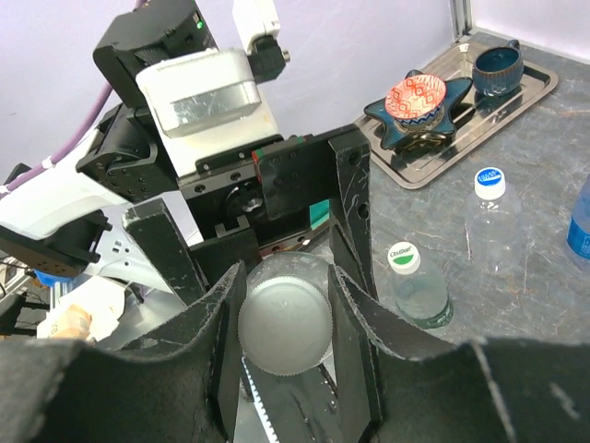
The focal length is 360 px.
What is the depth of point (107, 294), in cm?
87.4
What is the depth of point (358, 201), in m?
0.20
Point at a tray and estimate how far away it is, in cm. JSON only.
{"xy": [480, 115], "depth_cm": 69.6}
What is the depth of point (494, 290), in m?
0.53
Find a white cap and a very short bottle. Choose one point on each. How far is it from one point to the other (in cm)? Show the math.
White cap: at (490, 182), depth ≈ 39.2 cm
Very short bottle: at (494, 230), depth ≈ 43.1 cm
Offset across the image ≈ 5.9 cm
Depth offset = 43.1 - 39.2 = 3.9 cm
Straight-line distance = √(offset across the image² + depth offset²) = √(5.9² + 3.9²) = 7.1 cm
